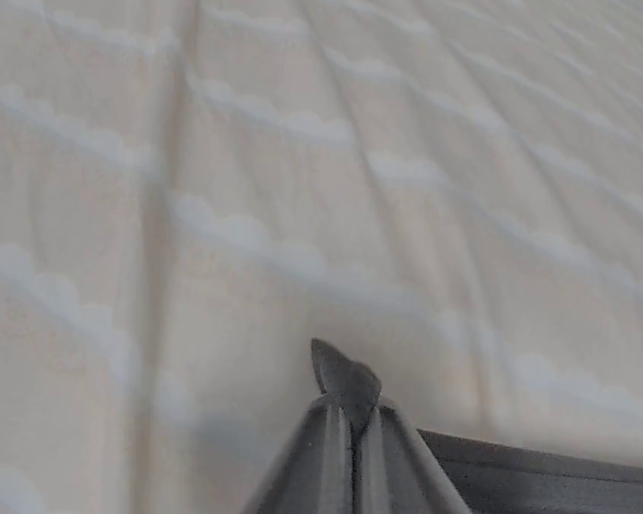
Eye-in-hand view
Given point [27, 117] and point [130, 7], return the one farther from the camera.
Point [130, 7]

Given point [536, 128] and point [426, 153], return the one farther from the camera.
Point [536, 128]

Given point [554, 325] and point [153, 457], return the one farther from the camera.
Point [554, 325]

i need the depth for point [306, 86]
8.9 inches

